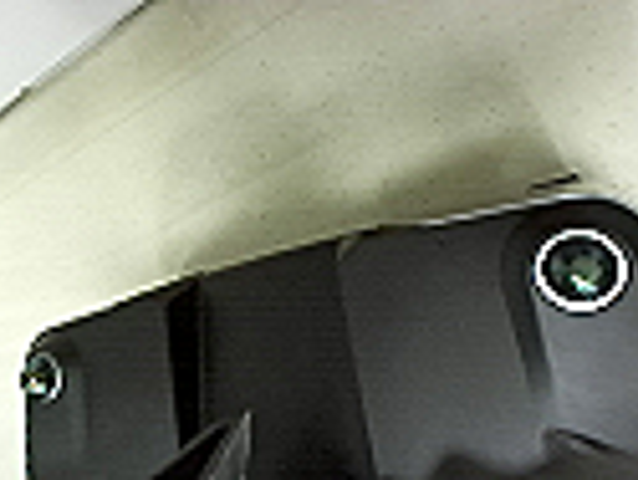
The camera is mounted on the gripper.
### So how far is the surface at x=43, y=79 from the surface at x=119, y=354?
Approx. 29.2 inches

### Compare the depth of the surface at x=43, y=79 and the surface at x=119, y=354. Which is farther?
The surface at x=43, y=79

### How far away from the viewer does the surface at x=2, y=114 sit?
Approx. 40.1 inches

